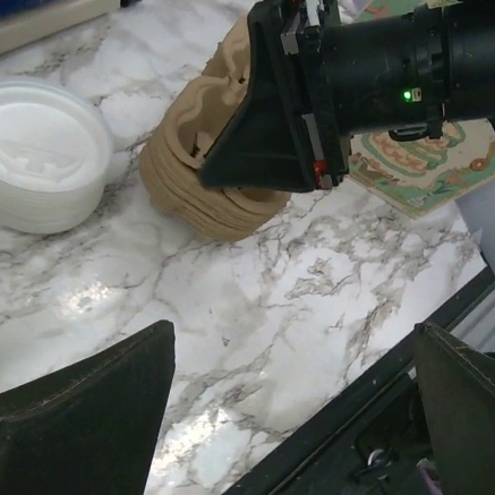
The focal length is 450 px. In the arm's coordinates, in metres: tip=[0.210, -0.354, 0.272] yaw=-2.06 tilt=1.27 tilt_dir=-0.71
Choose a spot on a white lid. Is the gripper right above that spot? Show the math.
White lid: pixel (35, 136)
Going straight down, the gripper lands at: (121, 385)
Offset right in the image ~ -0.091 m
Offset up in the image ~ 0.160 m
Image right, in the arm's axes = (cos(yaw), sin(yaw)) = (cos(-2.06), sin(-2.06)) = (-0.470, -0.883)
Image up, in the arm's axes = (-sin(yaw), cos(yaw)) = (0.883, -0.470)
Move = offset right * image right + offset up * image up = -0.091 * (-0.470, -0.883) + 0.160 * (0.883, -0.470) = (0.184, 0.005) m
Goal = tip + move = (0.210, -0.354) + (0.184, 0.005) = (0.394, -0.349) m
Length of the move = sqrt(0.184**2 + 0.005**2) = 0.184 m
Lined up (within 0.02 m)? 0.184 >= 0.02, so no
